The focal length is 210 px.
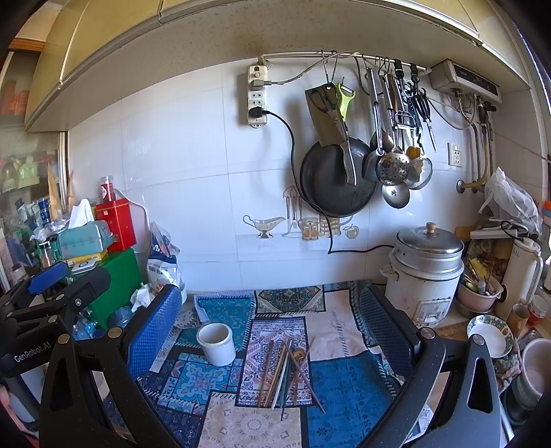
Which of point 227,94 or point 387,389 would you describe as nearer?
point 387,389

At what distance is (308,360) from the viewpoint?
1.557 feet

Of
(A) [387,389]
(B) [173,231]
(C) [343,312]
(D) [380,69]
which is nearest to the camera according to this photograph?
(A) [387,389]

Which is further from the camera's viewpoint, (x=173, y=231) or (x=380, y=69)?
(x=173, y=231)

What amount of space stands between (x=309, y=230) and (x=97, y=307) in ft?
2.44

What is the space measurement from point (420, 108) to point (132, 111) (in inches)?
38.96

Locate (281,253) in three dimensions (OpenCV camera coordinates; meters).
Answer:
(0.039, 0.086, 0.700)

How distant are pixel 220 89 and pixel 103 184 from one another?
21.85 inches

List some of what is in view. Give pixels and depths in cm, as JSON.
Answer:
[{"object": "rice cooker", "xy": [427, 272], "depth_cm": 42.8}]

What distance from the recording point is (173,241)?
725 mm

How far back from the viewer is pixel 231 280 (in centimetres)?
74.6

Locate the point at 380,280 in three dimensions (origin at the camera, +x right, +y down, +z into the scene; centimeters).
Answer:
(41.3, 19.5, 69.5)

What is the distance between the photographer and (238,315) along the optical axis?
68.6 centimetres

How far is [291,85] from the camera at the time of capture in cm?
54.4

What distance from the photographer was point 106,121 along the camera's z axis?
0.61m

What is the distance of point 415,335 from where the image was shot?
0.212 ft

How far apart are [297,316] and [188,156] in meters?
0.64

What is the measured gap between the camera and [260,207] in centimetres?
66.4
